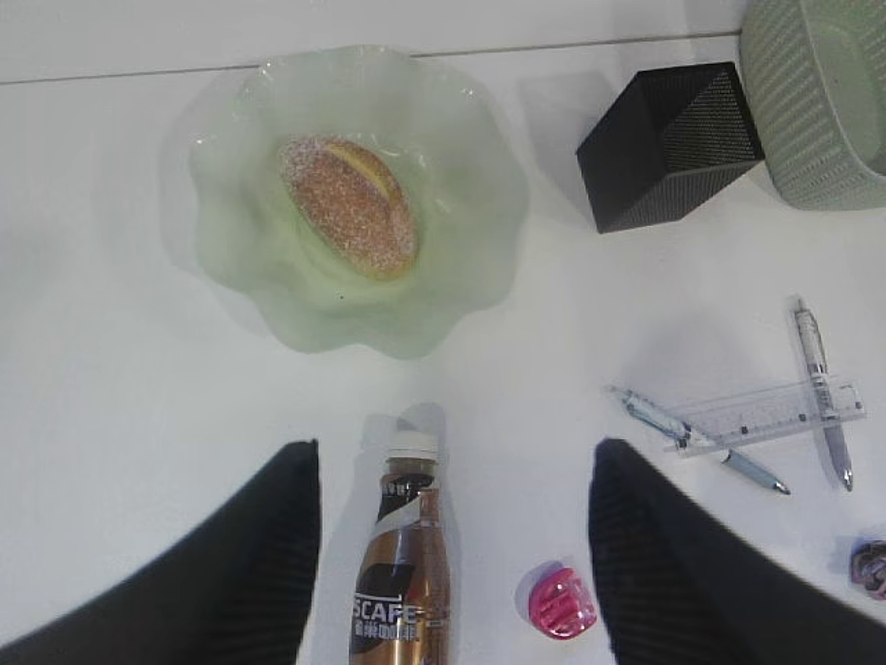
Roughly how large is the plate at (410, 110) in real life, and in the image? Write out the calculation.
Real span ≈ 21.1 cm
Edges: (196, 189), (525, 211)
Apparent span = sqrt((525 - 196)^2 + (211 - 189)^2) = 330 px
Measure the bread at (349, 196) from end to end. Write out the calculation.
Real span ≈ 11.5 cm
Edges: (292, 139), (413, 260)
Apparent span = sqrt((413 - 292)^2 + (260 - 139)^2) = 171 px
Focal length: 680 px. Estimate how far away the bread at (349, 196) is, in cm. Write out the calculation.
Distance = focal length * real span / apparent span = 680 * 11.5 / 171 = 45.7 cm
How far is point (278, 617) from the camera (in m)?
0.093
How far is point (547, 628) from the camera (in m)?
0.436
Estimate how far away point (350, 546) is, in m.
0.437
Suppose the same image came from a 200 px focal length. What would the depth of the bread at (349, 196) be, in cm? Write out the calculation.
Distance = focal length * real span / apparent span = 200 * 11.5 / 171 = 13.5 cm
